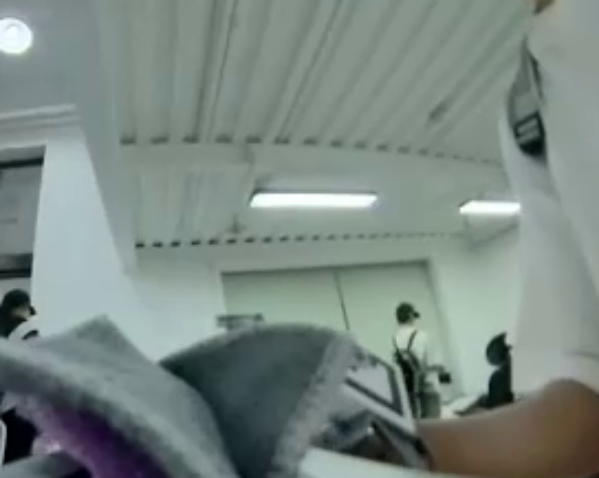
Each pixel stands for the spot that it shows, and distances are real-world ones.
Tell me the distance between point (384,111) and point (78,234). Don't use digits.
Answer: three hundred seventy-eight centimetres
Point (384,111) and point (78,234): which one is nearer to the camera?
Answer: point (384,111)
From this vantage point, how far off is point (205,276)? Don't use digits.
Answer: four hundred twenty centimetres
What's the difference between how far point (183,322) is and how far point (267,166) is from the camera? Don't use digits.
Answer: one hundred ten centimetres
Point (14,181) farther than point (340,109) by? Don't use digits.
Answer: one hundred nineteen centimetres
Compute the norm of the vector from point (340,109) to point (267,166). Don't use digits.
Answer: seventy-three centimetres
